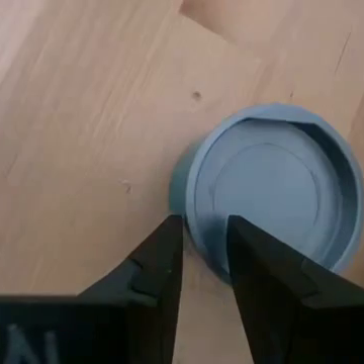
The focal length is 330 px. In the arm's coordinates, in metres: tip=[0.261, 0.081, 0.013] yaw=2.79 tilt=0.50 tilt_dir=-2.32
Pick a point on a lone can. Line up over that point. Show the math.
Lone can: pixel (274, 187)
Going straight down, the gripper lands at: (203, 236)
Offset right in the picture ~ 0.028 m
Offset up in the picture ~ 0.017 m
Picture right, in the arm's axes = (cos(yaw), sin(yaw)) = (cos(2.79), sin(2.79)) = (-0.939, 0.344)
Picture up, in the arm's axes = (-sin(yaw), cos(yaw)) = (-0.344, -0.939)
Move = offset right * picture right + offset up * picture up = 0.028 * (-0.939, 0.344) + 0.017 * (-0.344, -0.939) = (-0.032, -0.006) m
New position = tip + move = (0.261, 0.081) + (-0.032, -0.006) = (0.229, 0.075) m
Distance to move = sqrt((-0.032)**2 + (-0.006)**2) = 0.033 m
Lined up already (within 0.02 m)? 0.033 >= 0.02, so no
